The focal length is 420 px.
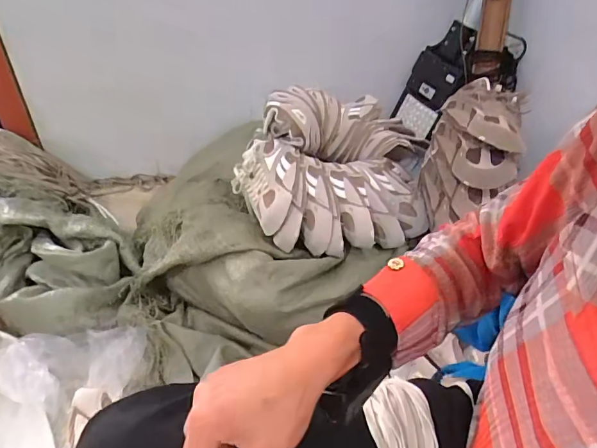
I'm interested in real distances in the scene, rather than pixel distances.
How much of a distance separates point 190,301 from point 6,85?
0.762 m

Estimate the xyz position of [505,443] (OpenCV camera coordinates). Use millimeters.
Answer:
(107, 113, 212)

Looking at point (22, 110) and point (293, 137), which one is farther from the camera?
point (22, 110)

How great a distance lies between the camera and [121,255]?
0.940 m

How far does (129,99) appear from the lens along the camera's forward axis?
1.419 metres

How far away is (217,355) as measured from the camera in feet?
2.691

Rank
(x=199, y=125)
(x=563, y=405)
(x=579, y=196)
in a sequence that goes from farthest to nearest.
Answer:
(x=199, y=125) > (x=579, y=196) > (x=563, y=405)

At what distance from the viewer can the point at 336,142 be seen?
98.9 centimetres

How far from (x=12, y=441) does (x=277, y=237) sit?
59.7cm

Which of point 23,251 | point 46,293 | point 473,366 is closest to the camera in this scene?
point 473,366

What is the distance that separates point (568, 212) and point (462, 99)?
635 millimetres

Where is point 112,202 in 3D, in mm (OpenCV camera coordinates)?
(-537, -62, 1269)

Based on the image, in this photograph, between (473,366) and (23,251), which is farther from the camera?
(23,251)

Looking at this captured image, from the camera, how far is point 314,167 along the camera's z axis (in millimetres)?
887

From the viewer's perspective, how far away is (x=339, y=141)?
39.00 inches

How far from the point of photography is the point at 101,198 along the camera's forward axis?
128.4cm

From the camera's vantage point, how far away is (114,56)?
48.67 inches

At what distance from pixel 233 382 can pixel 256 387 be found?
0.68 inches

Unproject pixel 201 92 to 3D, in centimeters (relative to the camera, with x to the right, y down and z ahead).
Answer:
(-31.9, -43.4, 142.9)

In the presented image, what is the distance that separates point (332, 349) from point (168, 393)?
0.168 metres

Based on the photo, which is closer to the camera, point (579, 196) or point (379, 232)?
point (579, 196)

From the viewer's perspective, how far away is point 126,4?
105.7cm

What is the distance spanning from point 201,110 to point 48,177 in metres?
0.586
